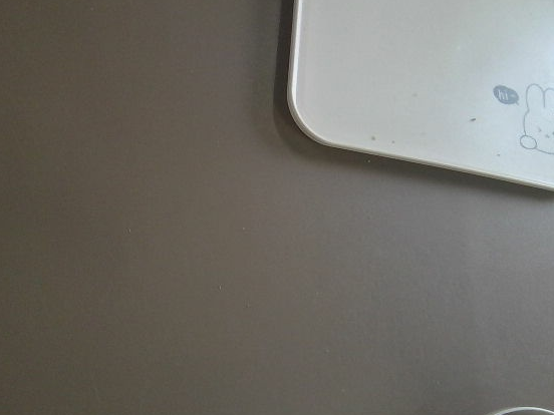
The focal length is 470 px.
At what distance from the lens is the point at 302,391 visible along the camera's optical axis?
0.979 ft

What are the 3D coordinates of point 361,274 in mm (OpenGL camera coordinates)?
(59, -47, -327)

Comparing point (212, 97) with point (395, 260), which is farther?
point (395, 260)

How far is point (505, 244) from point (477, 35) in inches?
7.03

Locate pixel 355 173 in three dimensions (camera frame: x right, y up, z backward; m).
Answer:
(0.057, 0.024, -0.337)

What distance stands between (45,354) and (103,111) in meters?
0.141

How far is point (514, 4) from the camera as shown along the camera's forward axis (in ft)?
1.396

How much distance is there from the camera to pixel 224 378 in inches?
11.07

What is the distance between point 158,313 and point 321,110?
17.6cm

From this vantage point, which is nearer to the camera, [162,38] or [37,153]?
[37,153]

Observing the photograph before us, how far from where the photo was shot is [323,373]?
306 millimetres

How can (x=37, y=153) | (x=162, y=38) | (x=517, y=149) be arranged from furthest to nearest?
(x=517, y=149) → (x=162, y=38) → (x=37, y=153)

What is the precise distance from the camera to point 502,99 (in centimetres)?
40.1

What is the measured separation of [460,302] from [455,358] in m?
0.041

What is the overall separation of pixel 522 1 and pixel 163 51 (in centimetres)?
33.8

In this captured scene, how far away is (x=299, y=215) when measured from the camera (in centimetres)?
31.6

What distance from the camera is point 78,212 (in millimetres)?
264

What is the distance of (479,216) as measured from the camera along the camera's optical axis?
1.230 feet

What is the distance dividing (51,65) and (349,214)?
0.694 feet

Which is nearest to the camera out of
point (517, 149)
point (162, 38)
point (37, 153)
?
point (37, 153)

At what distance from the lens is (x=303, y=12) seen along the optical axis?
13.35 inches

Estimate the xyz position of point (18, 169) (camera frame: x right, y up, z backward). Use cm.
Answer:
(-14.3, 2.1, -25.5)

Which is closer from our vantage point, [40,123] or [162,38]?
[40,123]
